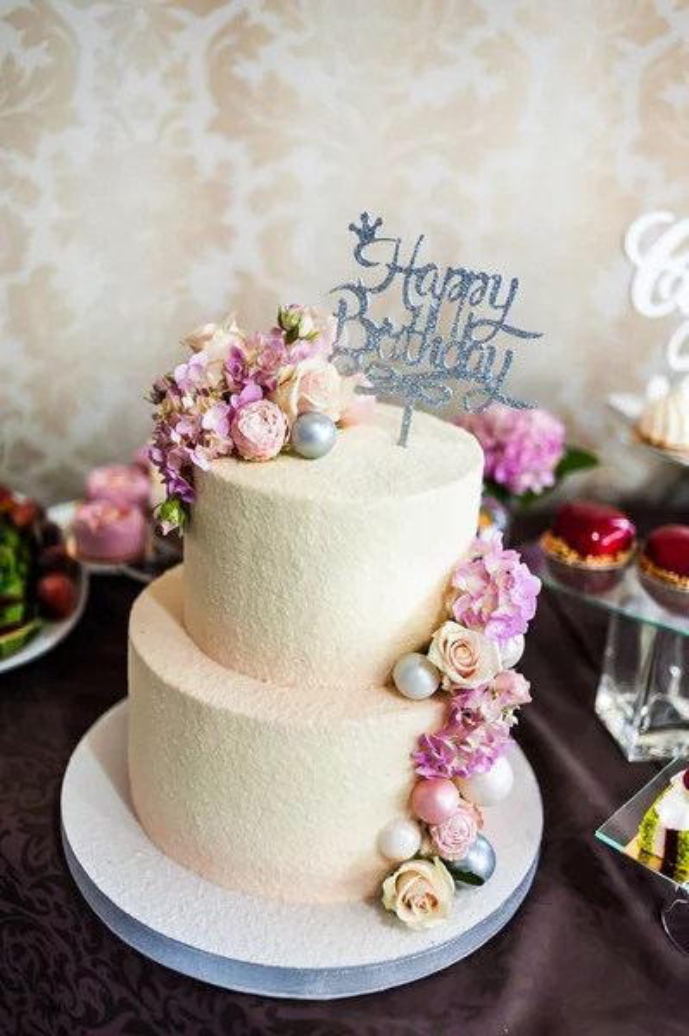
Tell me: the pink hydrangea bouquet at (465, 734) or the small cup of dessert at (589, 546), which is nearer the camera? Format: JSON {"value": "pink hydrangea bouquet"}
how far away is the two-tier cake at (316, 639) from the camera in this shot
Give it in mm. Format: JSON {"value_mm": 797}
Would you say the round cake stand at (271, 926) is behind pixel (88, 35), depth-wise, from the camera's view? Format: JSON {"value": false}
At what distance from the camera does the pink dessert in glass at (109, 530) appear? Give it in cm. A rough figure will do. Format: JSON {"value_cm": 116}
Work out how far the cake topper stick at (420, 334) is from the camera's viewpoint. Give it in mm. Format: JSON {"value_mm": 814}
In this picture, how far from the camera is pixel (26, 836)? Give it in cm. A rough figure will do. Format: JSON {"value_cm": 88}
